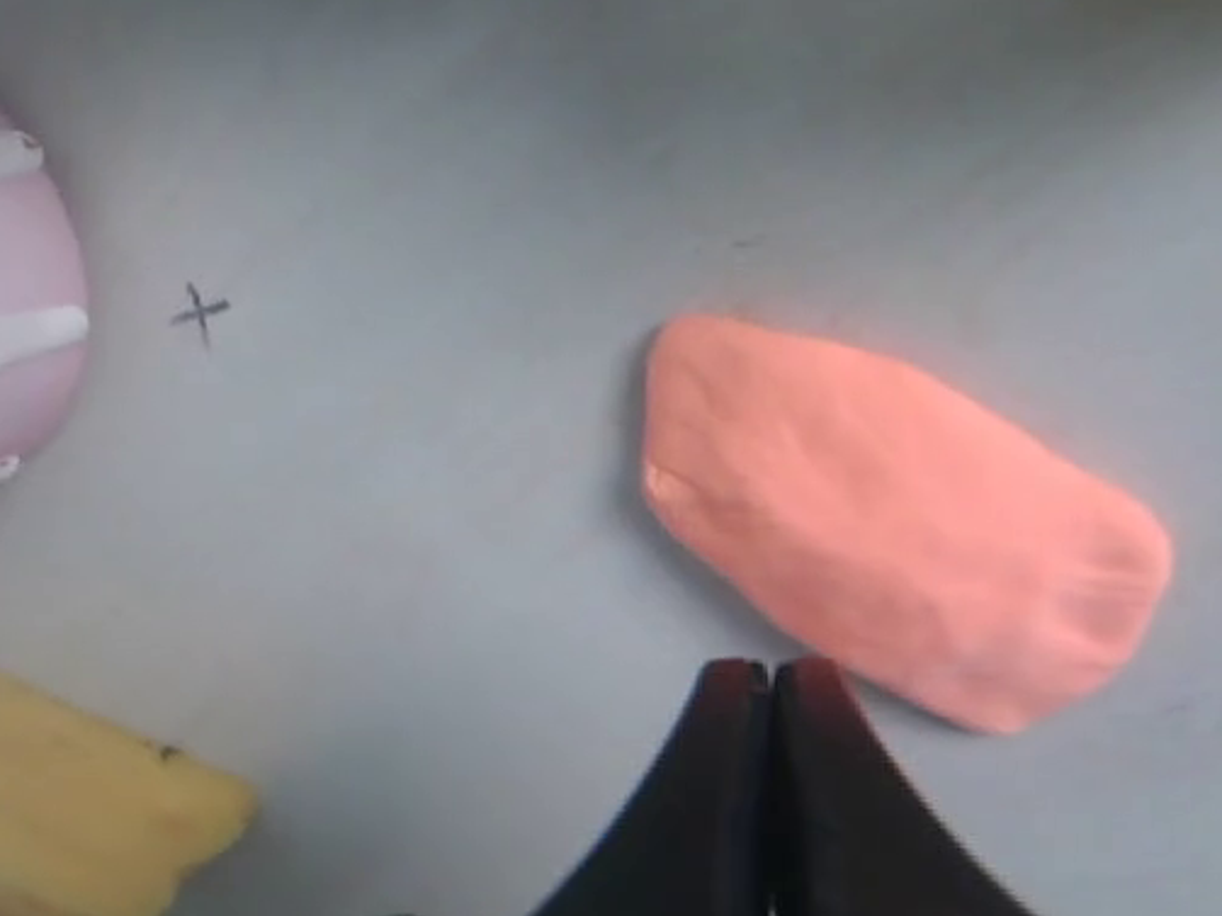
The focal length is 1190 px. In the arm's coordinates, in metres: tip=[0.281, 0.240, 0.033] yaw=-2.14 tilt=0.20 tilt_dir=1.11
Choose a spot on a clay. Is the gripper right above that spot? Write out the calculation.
Clay: pixel (895, 523)
Spot straight below the gripper: (826, 569)
Gap right in the picture ≈ 0.008 m
Gap up in the picture ≈ 0.008 m
Picture right, in the arm's axes = (cos(yaw), sin(yaw)) = (cos(-2.14), sin(-2.14)) = (-0.539, -0.842)
Picture up, in the arm's axes = (-sin(yaw), cos(yaw)) = (0.842, -0.539)
Move = gap right × picture right + gap up × picture up = 0.008 × (-0.539, -0.842) + 0.008 × (0.842, -0.539) = (0.002, -0.011) m
Goal = tip + move = (0.281, 0.240) + (0.002, -0.011) = (0.283, 0.229) m
Distance to move = √(0.002² + (-0.011)²) = 0.011 m
Lined up (within 0.02 m)? 0.011 < 0.02, so yes
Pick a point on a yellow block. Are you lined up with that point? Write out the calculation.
Yellow block: pixel (100, 817)
Spot straight below the gripper: (826, 569)
Gap right in the picture ≈ -0.109 m
Gap up in the picture ≈ -0.054 m
Picture right, in the arm's axes = (cos(yaw), sin(yaw)) = (cos(-2.14), sin(-2.14)) = (-0.539, -0.842)
Picture up, in the arm's axes = (-sin(yaw), cos(yaw)) = (0.842, -0.539)
Move = gap right × picture right + gap up × picture up = -0.109 × (-0.539, -0.842) + (-0.054) × (0.842, -0.539) = (0.013, 0.121) m
Goal = tip + move = (0.281, 0.240) + (0.013, 0.121) = (0.294, 0.361) m
Distance to move = √(0.013² + 0.121²) = 0.122 m
Lined up (within 0.02 m)? 0.122 ≥ 0.02, so no
